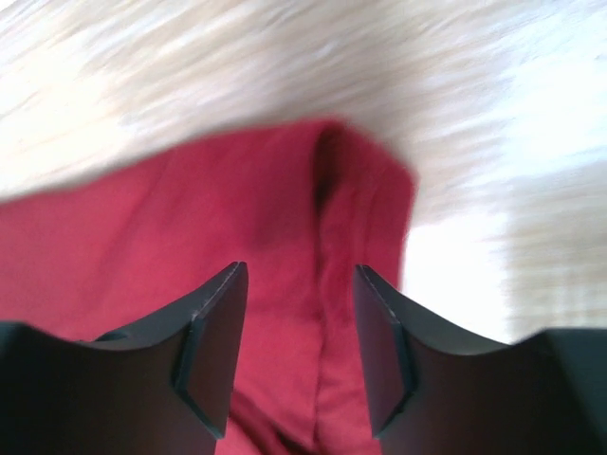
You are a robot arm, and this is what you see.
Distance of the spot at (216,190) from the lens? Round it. 17 cm.
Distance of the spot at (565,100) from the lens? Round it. 12 cm.
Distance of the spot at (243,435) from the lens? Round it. 25 cm.
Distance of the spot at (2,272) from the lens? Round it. 26 cm.
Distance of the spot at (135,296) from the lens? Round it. 23 cm.
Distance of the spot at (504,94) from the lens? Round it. 13 cm.
